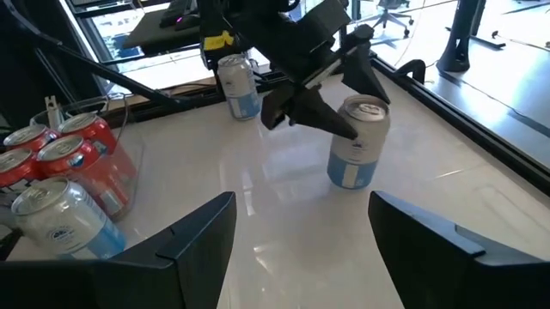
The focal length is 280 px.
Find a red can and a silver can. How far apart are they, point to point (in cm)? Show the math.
Red can: at (31, 137), depth: about 40.2 cm
Silver can: at (235, 73), depth: about 52.8 cm
Gap in the image plane: about 30.6 cm
Depth gap = 52.8 - 40.2 = 12.6 cm
Distance = sqrt(gap in the image plane^2 + depth gap^2) = sqrt(30.6^2 + 12.6^2) = 33.1 cm
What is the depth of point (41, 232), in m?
0.289
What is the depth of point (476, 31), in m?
2.763
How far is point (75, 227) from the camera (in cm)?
30.3
